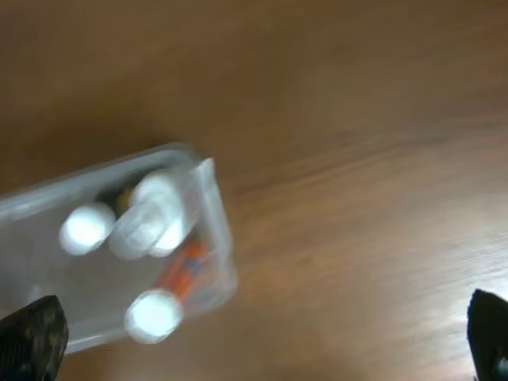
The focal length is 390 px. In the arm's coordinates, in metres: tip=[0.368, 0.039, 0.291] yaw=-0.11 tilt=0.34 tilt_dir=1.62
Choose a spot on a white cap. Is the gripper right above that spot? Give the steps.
White cap: pixel (154, 314)
Where the gripper would land: (270, 184)
Gap right in the picture ≈ -0.080 m
Gap up in the picture ≈ -0.080 m
Picture right, in the arm's axes = (cos(yaw), sin(yaw)) = (cos(-0.11), sin(-0.11)) = (0.994, -0.110)
Picture up, in the arm's axes = (-sin(yaw), cos(yaw)) = (0.110, 0.994)
Move = gap right · picture right + gap up · picture up = -0.080 · (0.994, -0.110) + (-0.080) · (0.110, 0.994) = (-0.088, -0.071) m
New position = tip + move = (0.368, 0.039) + (-0.088, -0.071) = (0.280, -0.032) m
Length of the move = √((-0.088)² + (-0.071)²) = 0.113 m
Lined up (within 0.02 m)? 0.113 ≥ 0.02, so no
